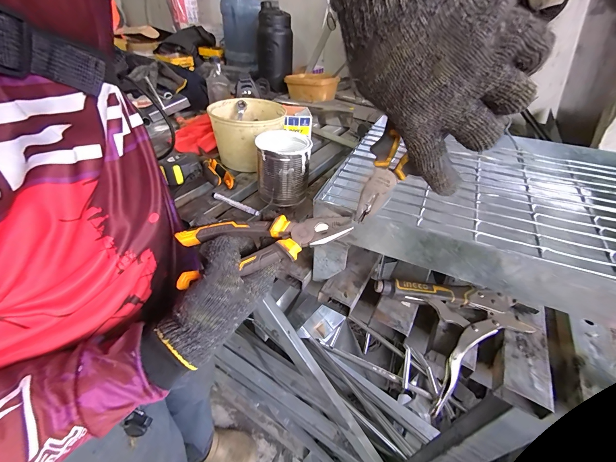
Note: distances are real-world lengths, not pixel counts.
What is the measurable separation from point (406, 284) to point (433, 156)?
19.5 cm

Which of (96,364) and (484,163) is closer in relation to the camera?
(96,364)

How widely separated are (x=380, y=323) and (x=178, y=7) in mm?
1847

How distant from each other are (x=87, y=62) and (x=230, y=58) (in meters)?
1.247

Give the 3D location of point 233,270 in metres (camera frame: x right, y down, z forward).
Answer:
(-0.072, 0.038, 0.268)

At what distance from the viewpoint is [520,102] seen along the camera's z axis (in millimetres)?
182

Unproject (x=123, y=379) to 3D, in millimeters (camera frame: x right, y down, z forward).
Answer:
(-160, 128, 238)

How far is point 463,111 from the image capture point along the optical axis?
0.626 feet

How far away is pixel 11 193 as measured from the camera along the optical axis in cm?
16.5

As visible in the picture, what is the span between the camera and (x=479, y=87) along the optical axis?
0.180 metres

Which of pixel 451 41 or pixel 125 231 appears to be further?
pixel 125 231

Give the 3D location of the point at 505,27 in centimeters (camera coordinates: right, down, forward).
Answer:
(11.7, -12.0, 16.3)

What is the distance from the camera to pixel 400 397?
3.391ft

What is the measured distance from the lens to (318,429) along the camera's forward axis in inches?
32.94

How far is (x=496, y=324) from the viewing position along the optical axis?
0.340 m

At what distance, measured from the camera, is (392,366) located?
1.126 meters

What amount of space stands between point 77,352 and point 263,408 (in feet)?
3.084

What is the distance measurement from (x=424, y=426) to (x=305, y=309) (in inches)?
19.23

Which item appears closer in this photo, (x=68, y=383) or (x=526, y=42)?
(x=526, y=42)

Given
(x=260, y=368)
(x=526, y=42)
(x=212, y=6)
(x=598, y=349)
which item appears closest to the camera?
(x=526, y=42)

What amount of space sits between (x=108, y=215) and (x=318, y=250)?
0.761 ft

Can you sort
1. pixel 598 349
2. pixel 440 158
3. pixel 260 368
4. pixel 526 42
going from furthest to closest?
pixel 260 368 > pixel 598 349 > pixel 440 158 > pixel 526 42

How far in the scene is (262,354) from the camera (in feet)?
3.203
